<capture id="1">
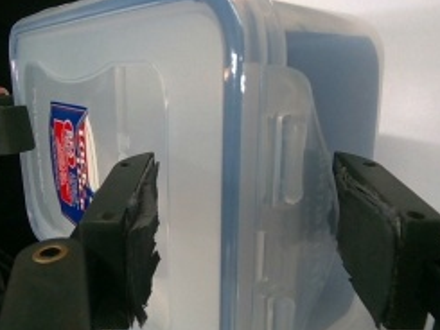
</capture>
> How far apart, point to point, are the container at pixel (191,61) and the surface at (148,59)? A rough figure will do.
around 0.02 meters
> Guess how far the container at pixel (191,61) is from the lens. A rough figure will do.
around 0.09 meters
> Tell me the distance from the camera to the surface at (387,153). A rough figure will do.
around 0.16 meters
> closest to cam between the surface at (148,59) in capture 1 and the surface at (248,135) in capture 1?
the surface at (248,135) in capture 1
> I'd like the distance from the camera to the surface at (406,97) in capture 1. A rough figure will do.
around 0.16 meters
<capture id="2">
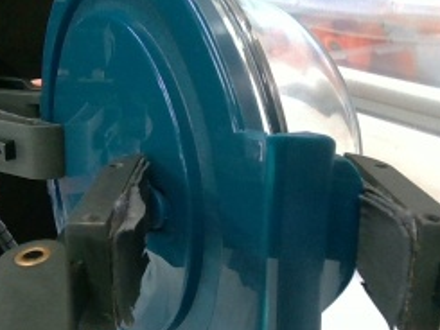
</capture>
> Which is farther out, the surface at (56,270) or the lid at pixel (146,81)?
the lid at pixel (146,81)
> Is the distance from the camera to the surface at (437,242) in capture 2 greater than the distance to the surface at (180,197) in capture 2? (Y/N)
N
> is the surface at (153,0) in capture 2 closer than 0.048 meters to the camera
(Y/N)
N
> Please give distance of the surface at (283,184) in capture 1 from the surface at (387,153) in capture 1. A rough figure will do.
around 0.10 meters
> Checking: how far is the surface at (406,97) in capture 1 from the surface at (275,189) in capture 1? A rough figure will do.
around 0.11 meters
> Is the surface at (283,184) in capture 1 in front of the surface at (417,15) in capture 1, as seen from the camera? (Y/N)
Y
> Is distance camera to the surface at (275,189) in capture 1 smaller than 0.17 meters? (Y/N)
Y
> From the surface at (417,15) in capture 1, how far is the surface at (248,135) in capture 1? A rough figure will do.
around 0.14 meters
